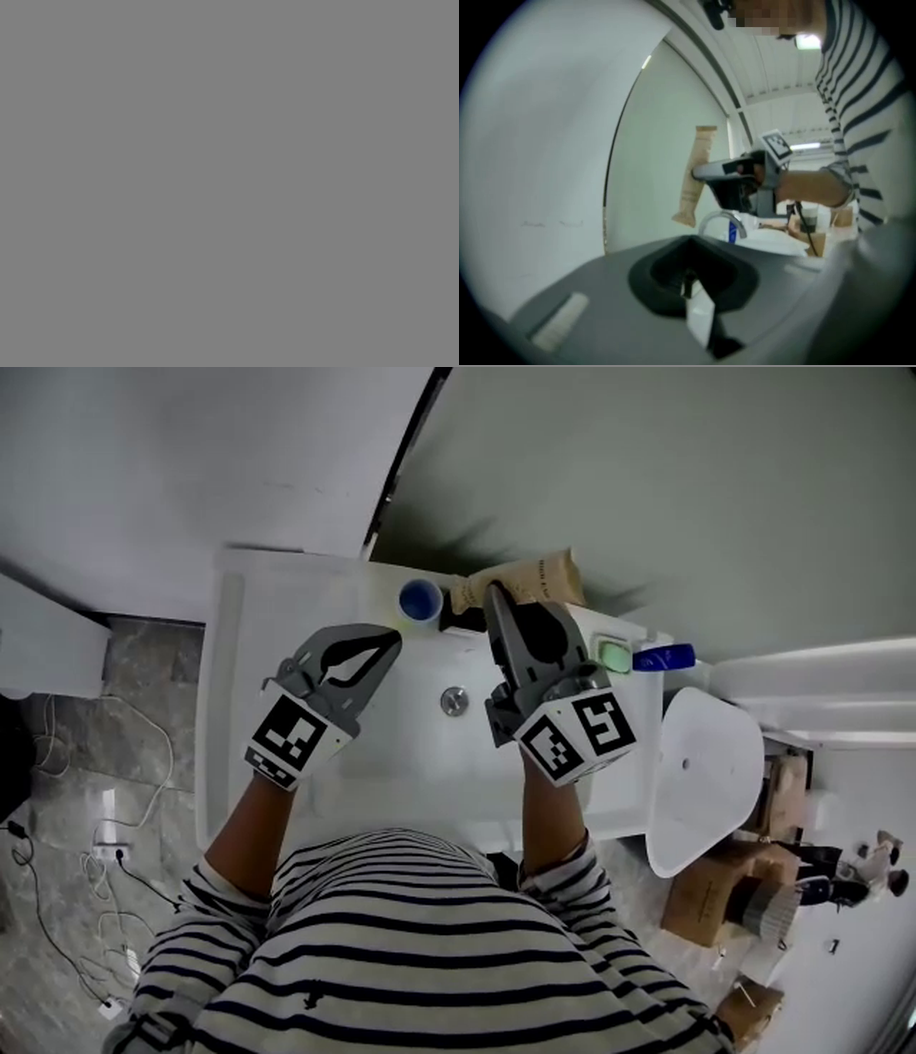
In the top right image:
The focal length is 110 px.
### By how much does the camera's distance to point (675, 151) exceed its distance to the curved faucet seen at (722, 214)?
about 28.8 cm

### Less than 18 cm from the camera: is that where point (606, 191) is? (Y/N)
N

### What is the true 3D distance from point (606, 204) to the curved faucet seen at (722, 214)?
about 36.6 cm

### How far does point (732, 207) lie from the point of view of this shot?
about 20.4 cm

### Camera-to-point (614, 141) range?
about 33.2 cm

